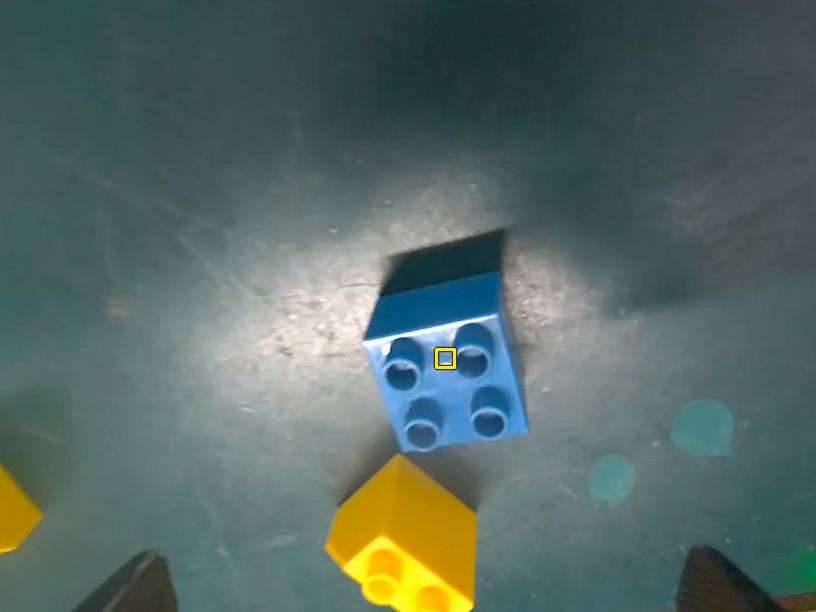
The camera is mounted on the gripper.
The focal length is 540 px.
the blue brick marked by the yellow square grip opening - 0.031 metres
